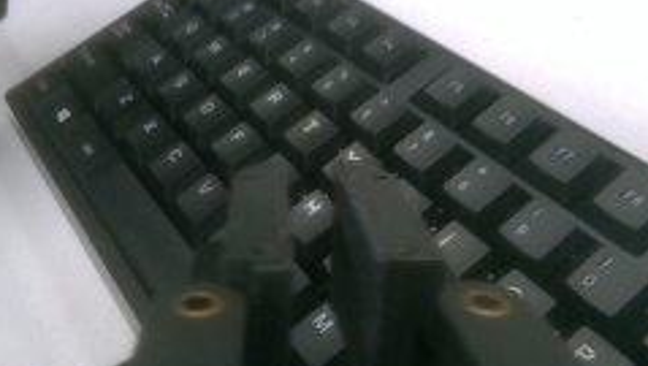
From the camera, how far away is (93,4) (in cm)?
28.0

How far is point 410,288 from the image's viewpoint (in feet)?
0.244

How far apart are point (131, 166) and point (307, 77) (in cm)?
6.7

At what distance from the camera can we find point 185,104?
20.1 cm

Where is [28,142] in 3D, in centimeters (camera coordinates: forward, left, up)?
(22.8, 12.1, 1.7)

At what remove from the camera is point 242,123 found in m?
0.188

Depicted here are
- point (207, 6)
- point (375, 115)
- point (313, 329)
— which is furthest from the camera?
point (207, 6)

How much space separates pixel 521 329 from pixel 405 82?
13.3 cm

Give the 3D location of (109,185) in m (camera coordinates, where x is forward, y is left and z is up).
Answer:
(0.186, 0.070, -0.001)

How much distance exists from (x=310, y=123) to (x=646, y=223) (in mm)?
91

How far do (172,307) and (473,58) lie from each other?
182 mm

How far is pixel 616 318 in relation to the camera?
5.36 inches

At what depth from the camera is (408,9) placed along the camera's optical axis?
0.795 feet

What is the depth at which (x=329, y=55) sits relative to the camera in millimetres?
201

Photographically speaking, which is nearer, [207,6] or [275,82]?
[275,82]

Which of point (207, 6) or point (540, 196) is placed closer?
point (540, 196)

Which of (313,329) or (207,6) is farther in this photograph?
(207,6)

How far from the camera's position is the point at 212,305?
6.4cm

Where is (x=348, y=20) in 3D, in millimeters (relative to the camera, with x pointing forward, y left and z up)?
(208, -8, 57)

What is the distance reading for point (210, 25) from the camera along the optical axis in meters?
0.222

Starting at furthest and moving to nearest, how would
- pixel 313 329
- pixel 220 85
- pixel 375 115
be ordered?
pixel 220 85 → pixel 375 115 → pixel 313 329

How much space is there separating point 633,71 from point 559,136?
0.201 ft
